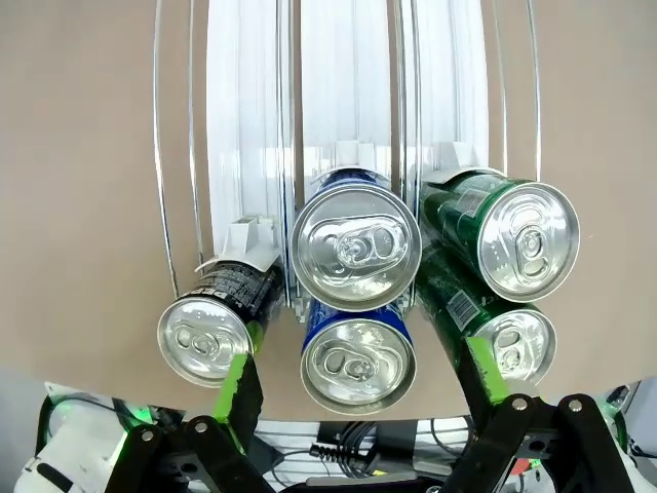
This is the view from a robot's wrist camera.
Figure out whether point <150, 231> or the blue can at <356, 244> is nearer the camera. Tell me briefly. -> The nearer one is the blue can at <356, 244>.
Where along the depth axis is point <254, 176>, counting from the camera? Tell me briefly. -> About 10.6 inches.
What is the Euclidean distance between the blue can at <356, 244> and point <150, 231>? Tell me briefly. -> I'd say 8.7 inches.
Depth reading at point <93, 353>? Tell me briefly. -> 12.9 inches.
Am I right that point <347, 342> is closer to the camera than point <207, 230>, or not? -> yep
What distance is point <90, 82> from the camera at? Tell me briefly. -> Point <90, 82> sits about 10.1 inches away.
